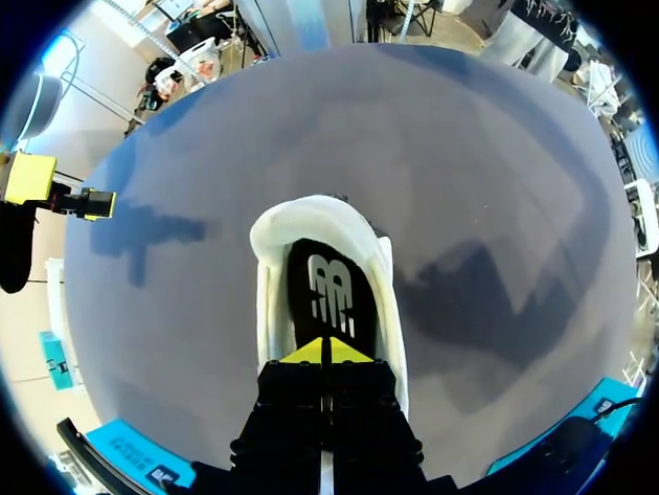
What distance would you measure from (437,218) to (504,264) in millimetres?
88

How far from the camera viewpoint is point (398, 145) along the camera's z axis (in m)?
0.197

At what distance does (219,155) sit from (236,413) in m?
0.306

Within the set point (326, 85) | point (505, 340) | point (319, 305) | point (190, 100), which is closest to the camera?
point (319, 305)

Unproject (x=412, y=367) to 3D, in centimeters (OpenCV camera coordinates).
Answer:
(7.7, 11.0, 17.1)

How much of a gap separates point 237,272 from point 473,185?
251 mm

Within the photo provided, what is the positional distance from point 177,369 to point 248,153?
0.282 metres

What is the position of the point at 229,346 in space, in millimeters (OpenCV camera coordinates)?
(-104, 102, 196)

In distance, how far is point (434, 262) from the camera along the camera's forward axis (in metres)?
0.181

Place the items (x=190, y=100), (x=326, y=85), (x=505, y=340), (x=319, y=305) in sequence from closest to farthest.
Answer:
(x=319, y=305) < (x=505, y=340) < (x=326, y=85) < (x=190, y=100)

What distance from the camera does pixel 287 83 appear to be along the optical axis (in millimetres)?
227

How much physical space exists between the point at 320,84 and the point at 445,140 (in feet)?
0.531

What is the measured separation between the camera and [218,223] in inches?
8.39

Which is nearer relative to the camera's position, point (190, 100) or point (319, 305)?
point (319, 305)

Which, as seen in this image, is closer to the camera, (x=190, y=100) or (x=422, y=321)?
(x=422, y=321)

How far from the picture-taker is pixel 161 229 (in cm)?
22.6

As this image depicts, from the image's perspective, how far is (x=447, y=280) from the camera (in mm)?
177

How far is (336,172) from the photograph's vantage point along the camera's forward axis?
0.202 m

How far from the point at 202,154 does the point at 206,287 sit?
0.542ft

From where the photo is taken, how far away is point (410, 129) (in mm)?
198

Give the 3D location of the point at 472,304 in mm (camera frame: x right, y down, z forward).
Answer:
(134, 52, 171)

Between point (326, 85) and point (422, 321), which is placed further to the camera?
point (326, 85)

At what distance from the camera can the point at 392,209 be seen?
0.627 feet
